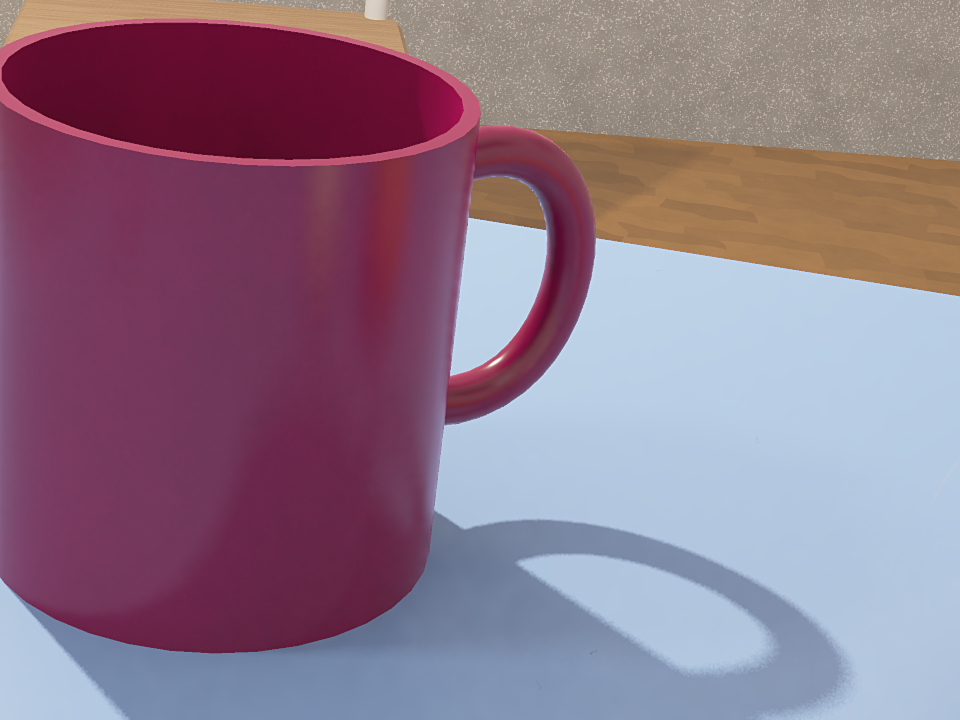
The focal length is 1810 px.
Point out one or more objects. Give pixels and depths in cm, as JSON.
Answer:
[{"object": "mug", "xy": [244, 322], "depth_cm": 28.8}]

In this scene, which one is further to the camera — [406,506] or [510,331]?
[510,331]

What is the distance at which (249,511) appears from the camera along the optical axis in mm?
303

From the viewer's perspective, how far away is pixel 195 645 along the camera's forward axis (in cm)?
31.2

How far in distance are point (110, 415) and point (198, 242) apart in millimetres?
35

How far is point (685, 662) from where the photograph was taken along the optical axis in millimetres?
327

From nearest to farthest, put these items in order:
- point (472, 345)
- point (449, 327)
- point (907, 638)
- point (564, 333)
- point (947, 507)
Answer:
point (449, 327) → point (907, 638) → point (564, 333) → point (947, 507) → point (472, 345)

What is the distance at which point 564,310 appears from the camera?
1.198 feet

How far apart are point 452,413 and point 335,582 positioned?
0.186ft

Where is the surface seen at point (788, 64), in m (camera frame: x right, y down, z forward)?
(0.583, -0.558, 3.409)

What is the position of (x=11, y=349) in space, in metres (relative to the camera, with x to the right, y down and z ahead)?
(-0.079, -0.002, 0.305)

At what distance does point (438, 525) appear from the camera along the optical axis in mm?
362

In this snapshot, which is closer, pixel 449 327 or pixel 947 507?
pixel 449 327

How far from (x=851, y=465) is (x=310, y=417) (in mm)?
157

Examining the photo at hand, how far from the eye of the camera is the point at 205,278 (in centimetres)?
28.4

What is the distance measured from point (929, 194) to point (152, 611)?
315.2 centimetres

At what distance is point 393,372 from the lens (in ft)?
1.01

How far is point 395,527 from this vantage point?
32.4 centimetres
